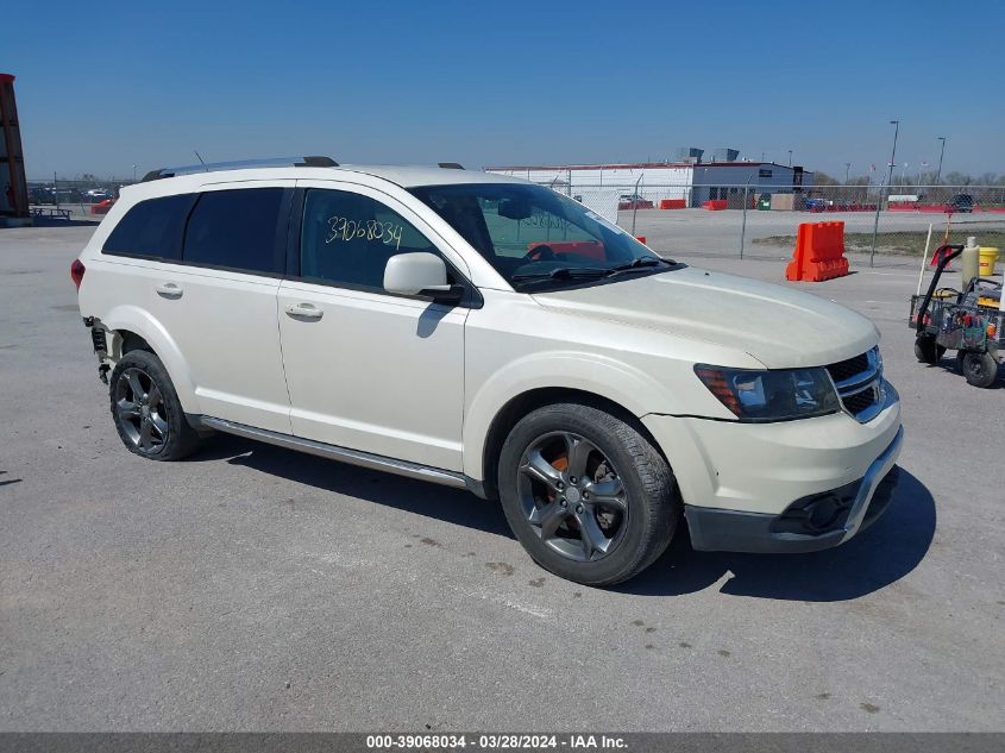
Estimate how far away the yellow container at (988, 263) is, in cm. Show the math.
Edge pixels: (988, 246), (988, 276)
Physical span ≈ 31.9 cm
Span in the image = 276 - 246 = 30 px
Focal length ≈ 860 px
Distance from the camera = focal length × physical span / span in the image = 860 × 31.9 / 30 = 914.5 cm
